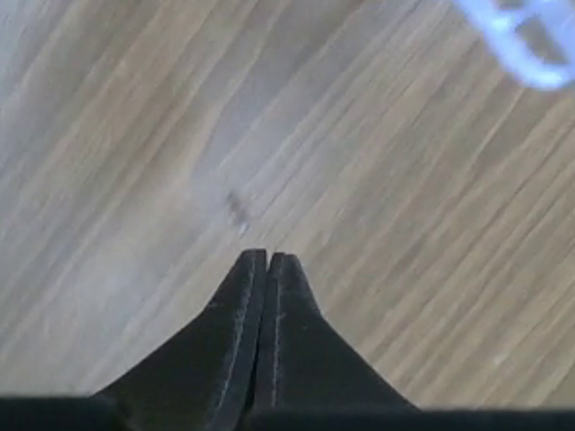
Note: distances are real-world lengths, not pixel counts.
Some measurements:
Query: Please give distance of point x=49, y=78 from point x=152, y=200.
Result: 1.7 inches
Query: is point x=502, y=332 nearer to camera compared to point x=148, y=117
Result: No
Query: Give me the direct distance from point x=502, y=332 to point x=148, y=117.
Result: 5.6 inches
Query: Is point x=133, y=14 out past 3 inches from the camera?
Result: Yes
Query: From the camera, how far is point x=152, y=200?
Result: 8.7 inches
